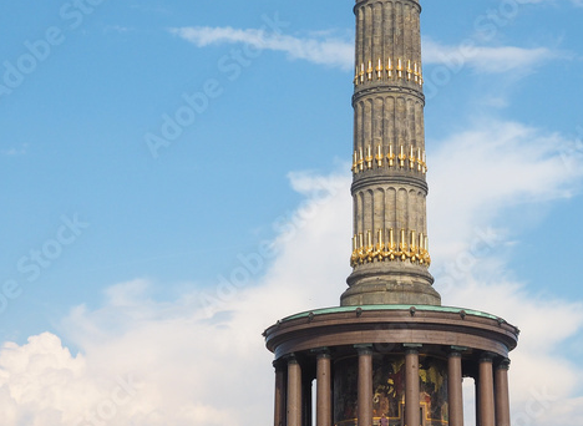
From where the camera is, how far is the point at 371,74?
34.8 m

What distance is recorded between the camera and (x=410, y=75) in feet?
114

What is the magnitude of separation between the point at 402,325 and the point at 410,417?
226cm

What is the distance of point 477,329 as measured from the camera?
1232 inches

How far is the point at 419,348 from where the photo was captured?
100ft

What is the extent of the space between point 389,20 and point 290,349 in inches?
397

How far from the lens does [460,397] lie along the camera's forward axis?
30927mm

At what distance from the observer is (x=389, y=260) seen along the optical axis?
109ft

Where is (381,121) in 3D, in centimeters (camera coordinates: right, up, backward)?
(259, 261, -3433)

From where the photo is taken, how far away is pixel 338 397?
1273 inches

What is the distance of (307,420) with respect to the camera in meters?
34.0

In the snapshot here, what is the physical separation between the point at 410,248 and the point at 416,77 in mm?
5099

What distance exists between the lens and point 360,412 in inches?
1191

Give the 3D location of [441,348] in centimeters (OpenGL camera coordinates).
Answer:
(383, -342, -3093)

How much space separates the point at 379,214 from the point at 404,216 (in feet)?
2.28

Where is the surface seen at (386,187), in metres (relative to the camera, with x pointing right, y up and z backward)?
(2.68, 0.72, -33.85)

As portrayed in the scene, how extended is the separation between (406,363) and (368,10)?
10989 millimetres

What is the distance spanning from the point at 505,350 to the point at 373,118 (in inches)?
295
